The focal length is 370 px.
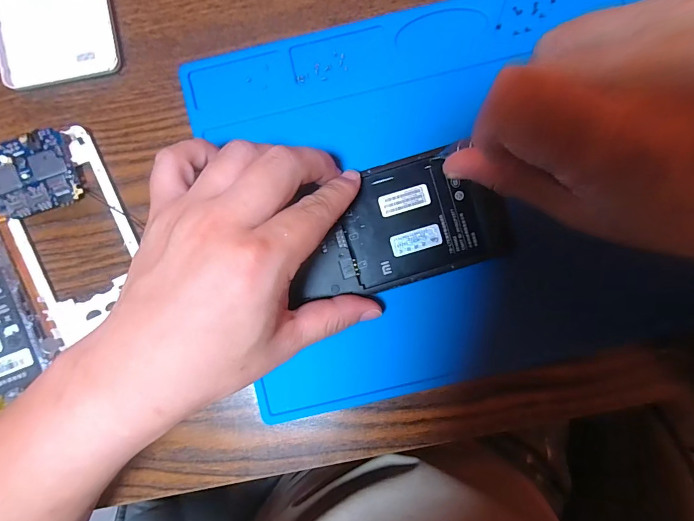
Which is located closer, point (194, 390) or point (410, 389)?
point (194, 390)

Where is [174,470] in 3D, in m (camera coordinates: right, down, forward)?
(-0.109, 0.134, 0.241)

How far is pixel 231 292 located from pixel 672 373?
26.6cm

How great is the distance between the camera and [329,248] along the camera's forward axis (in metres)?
0.225

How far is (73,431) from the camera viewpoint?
0.167 m

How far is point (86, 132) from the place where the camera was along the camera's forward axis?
0.244 metres

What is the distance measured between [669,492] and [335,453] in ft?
1.392

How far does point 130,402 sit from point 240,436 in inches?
3.53

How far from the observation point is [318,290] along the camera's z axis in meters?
0.224

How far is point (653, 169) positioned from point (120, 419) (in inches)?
8.67

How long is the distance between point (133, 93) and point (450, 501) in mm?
374

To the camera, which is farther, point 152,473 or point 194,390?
point 152,473

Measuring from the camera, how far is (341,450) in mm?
232

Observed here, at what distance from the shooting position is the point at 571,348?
9.02 inches

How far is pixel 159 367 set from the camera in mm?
167

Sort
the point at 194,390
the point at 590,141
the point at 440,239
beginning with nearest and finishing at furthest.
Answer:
the point at 590,141 < the point at 194,390 < the point at 440,239

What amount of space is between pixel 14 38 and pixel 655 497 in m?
0.713

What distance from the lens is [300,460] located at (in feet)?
0.770

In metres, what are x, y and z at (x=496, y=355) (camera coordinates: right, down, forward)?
(0.096, 0.061, 0.229)

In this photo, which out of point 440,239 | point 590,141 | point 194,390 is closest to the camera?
point 590,141

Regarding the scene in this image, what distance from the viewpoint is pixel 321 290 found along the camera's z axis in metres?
0.224

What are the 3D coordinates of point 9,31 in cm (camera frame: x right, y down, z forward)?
(-20.8, -14.1, 24.8)
